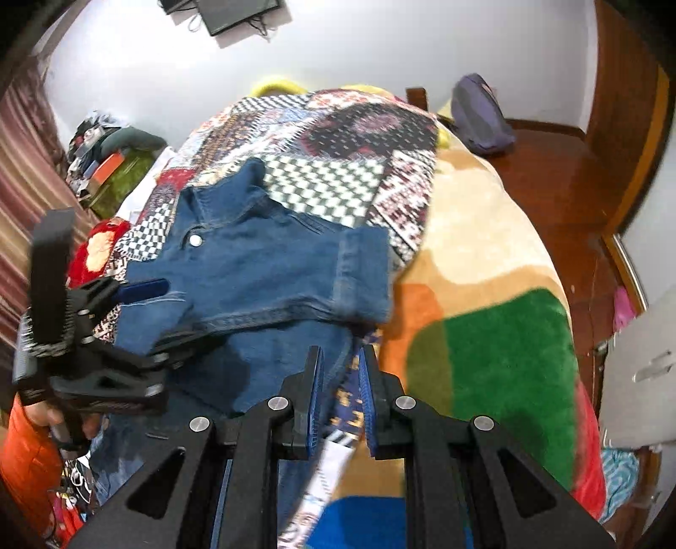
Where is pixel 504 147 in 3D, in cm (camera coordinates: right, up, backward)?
(85.2, 71.6, -101.9)

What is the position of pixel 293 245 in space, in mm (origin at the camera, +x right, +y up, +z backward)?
(-49, 39, -263)

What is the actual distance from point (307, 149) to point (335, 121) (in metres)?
0.120

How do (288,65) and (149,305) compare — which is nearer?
(149,305)

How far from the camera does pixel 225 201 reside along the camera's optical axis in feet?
1.100

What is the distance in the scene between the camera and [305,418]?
0.240 feet

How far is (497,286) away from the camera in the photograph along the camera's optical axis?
0.200m

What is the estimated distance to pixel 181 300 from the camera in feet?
0.966

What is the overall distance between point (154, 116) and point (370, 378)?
1.956 metres

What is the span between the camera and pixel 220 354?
0.201m

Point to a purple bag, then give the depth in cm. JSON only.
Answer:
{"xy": [482, 114], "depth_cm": 97.5}

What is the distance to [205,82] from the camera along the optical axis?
100.6cm

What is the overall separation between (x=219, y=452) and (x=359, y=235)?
200mm

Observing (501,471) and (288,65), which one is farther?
(288,65)

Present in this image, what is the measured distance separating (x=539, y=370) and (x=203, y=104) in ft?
5.943

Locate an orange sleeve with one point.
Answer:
(25, 444)

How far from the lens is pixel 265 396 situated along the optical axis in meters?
0.186

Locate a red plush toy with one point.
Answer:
[97, 249]

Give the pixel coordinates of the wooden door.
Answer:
[625,106]

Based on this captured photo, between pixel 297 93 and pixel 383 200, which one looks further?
pixel 297 93

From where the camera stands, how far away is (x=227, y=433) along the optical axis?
0.066 metres
